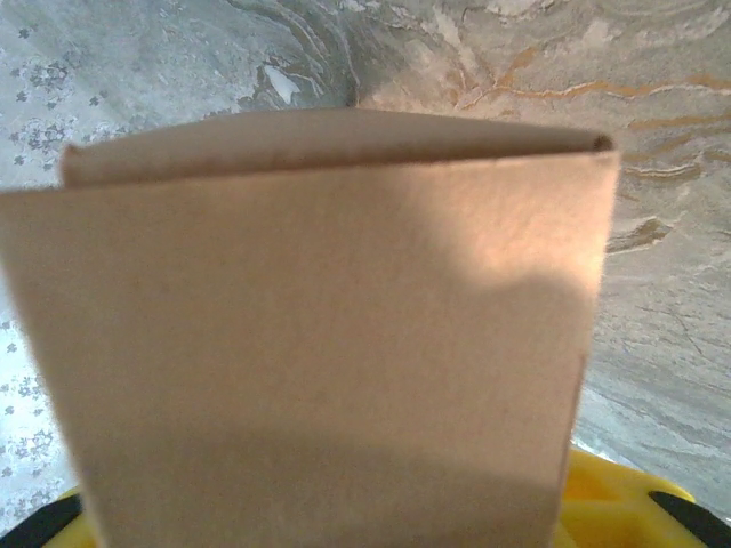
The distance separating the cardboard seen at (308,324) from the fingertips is 0.05 metres.
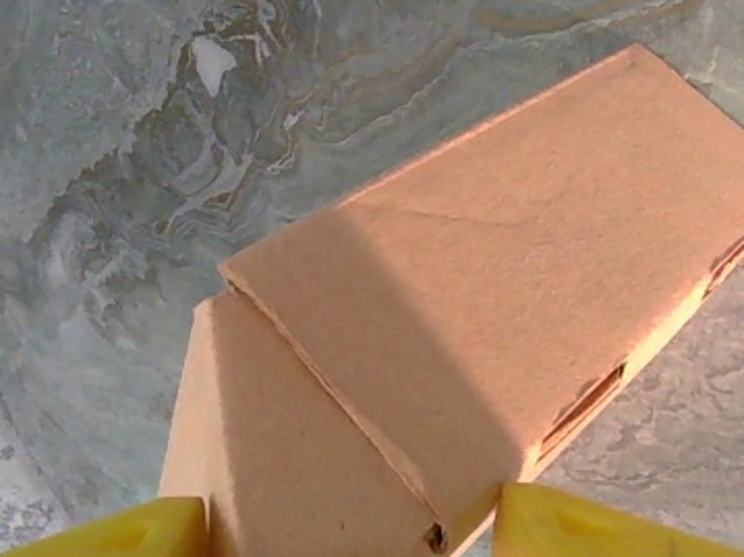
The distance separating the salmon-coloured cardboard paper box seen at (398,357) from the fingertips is 0.02 metres.
